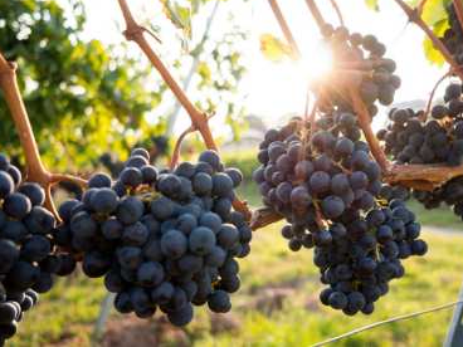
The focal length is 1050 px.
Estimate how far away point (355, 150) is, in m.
0.633
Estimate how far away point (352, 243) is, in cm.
66.6
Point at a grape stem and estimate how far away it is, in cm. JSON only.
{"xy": [432, 94], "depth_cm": 74.1}
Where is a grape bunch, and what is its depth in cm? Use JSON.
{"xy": [339, 209], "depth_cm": 61.5}
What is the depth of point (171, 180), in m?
0.536
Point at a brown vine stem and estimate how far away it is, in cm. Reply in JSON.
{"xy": [368, 130], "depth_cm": 65.8}
